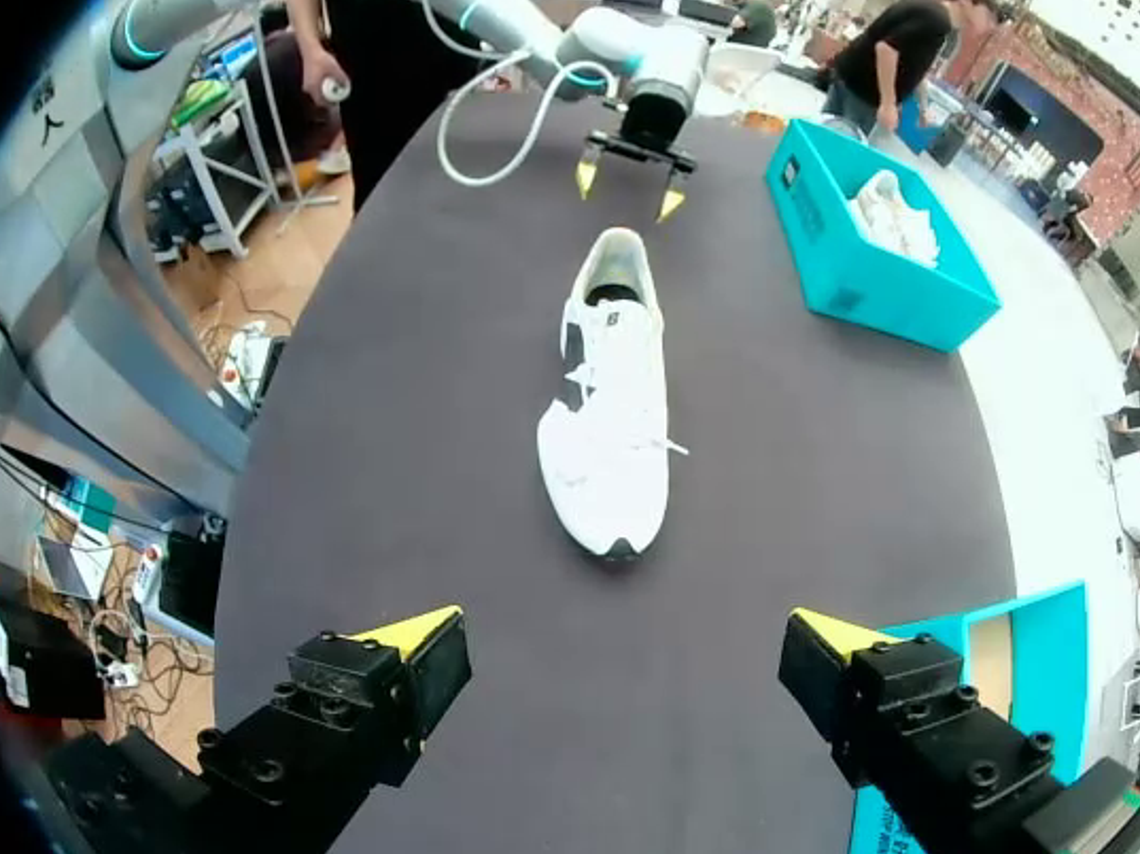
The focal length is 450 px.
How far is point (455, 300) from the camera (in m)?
0.455
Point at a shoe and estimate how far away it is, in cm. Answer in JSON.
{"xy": [603, 442], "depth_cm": 34.5}
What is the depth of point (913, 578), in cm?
42.1
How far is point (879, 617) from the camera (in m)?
0.396
